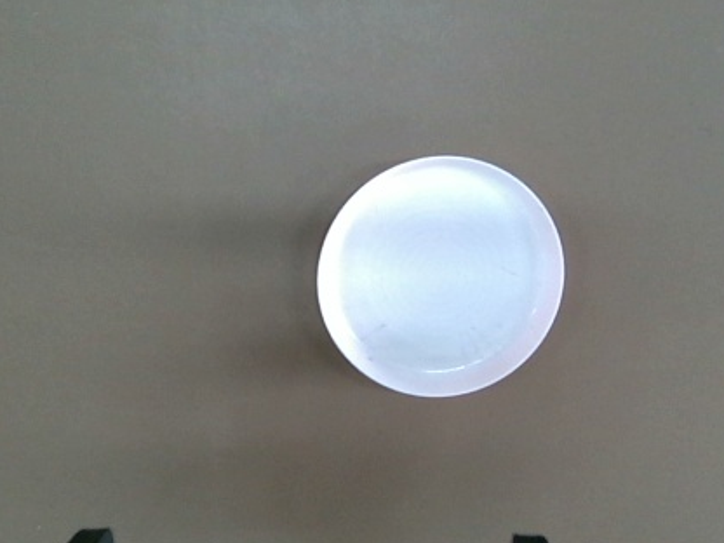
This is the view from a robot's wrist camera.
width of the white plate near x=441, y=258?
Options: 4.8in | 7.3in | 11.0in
7.3in
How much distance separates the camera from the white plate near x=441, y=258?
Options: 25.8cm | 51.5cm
51.5cm
